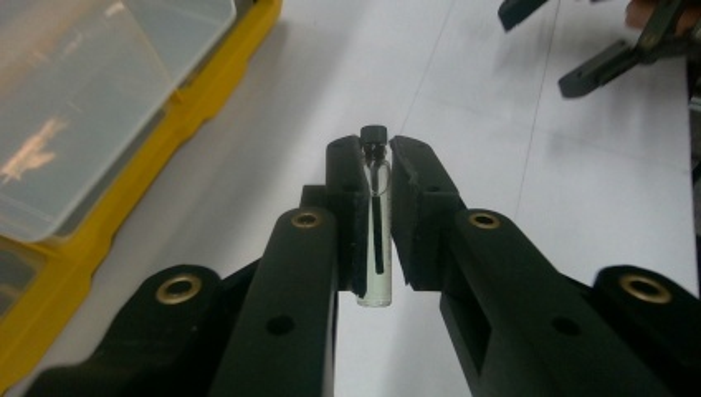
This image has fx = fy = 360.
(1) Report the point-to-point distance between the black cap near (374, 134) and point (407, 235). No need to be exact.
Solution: 1 inch
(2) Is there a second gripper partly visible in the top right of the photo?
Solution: Yes, partly in view.
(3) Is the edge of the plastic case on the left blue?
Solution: No, it's yellow.
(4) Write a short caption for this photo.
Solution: A robot gripper holds a small clear vial above a white surface, beside a yellow-edged case.
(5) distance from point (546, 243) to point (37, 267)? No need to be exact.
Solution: 12 inches
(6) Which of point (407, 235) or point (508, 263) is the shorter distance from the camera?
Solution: Point (508, 263)
